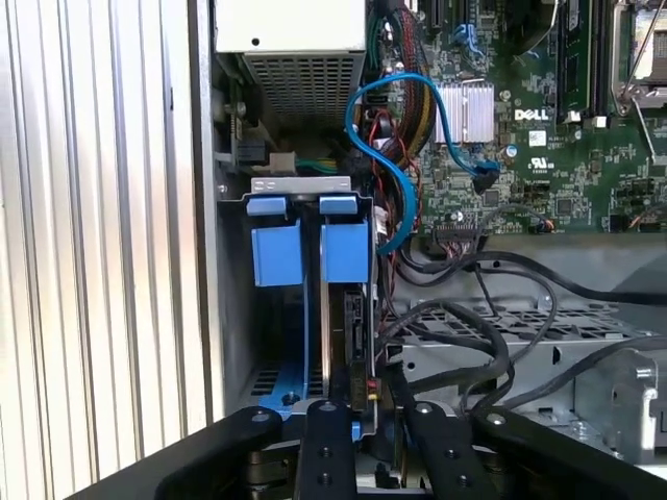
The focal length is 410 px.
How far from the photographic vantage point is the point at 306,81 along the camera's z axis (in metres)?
0.203

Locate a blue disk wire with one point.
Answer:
(401, 176)

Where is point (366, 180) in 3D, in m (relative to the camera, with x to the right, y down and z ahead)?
(0.021, -0.047, 0.259)

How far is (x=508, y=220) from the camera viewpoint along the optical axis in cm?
32.1

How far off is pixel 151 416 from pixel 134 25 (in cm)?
31.8

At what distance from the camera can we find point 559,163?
318 millimetres

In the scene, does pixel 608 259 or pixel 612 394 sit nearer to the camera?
pixel 612 394

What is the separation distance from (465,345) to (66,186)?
1.056 feet

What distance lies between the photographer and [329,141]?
0.305 meters

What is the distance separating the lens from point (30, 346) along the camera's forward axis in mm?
335

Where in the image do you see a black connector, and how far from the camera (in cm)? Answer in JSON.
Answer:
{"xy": [356, 348], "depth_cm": 19.2}

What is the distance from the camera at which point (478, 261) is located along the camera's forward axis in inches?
12.97

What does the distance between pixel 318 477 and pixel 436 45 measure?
1.026ft

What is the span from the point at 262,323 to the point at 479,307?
0.553ft

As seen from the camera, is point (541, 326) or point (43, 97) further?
point (43, 97)

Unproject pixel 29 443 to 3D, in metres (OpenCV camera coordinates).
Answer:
(-0.254, 0.157, 0.341)

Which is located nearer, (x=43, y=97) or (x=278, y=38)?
(x=278, y=38)

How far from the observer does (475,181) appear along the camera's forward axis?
1.022 feet

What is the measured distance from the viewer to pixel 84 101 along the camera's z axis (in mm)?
324
